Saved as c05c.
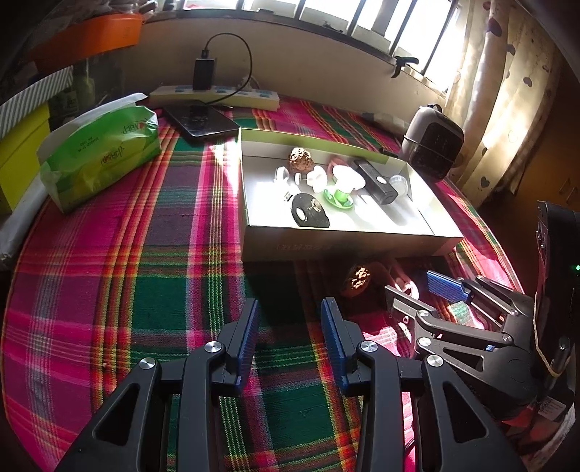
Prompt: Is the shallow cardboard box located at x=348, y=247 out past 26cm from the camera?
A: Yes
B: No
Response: B

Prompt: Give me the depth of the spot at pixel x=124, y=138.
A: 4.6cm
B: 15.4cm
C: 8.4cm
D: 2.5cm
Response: B

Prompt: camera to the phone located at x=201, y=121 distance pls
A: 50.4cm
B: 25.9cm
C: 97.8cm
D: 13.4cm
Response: B

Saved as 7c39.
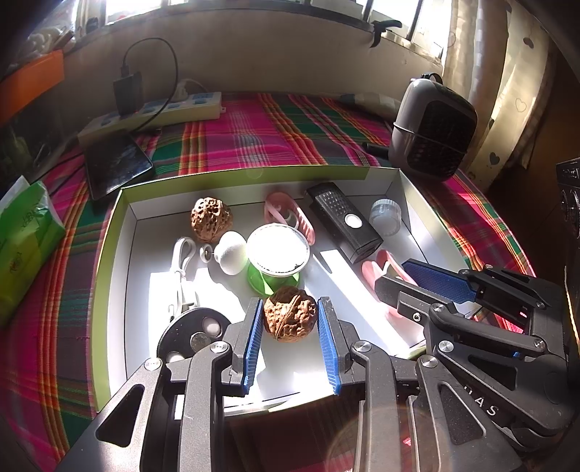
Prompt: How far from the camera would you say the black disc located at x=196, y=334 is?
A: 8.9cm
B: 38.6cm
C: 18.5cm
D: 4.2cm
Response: A

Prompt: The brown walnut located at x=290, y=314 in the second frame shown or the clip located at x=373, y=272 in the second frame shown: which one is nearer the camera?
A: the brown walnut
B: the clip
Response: A

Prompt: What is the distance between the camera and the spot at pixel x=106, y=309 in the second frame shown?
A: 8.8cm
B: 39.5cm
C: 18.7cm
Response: A

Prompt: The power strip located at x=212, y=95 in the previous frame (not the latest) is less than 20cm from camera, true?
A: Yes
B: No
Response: B

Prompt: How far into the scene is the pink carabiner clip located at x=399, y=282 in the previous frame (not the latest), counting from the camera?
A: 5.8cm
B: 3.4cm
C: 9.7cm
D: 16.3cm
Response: D

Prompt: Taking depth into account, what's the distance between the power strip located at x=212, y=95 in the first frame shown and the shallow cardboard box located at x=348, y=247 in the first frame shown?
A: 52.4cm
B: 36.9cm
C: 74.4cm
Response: B

